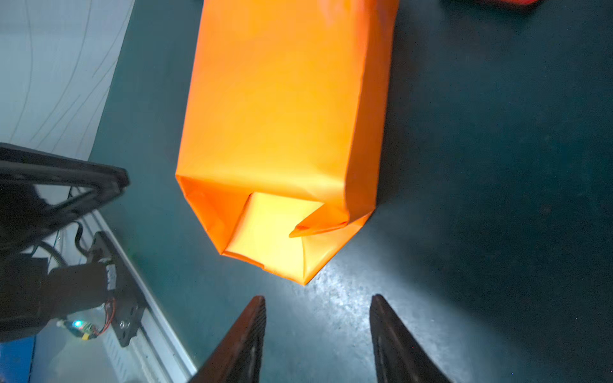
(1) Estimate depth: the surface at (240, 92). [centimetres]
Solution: Its depth is about 13.1 centimetres.
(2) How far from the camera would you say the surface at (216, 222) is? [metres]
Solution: I'd estimate 0.204 metres.
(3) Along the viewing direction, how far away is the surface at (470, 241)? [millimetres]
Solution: Maybe 132 millimetres.
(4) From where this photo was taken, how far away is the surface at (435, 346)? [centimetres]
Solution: 13.4 centimetres from the camera.
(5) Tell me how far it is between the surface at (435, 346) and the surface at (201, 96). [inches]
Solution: Just about 8.6 inches.
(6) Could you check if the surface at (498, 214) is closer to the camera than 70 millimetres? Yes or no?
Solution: no
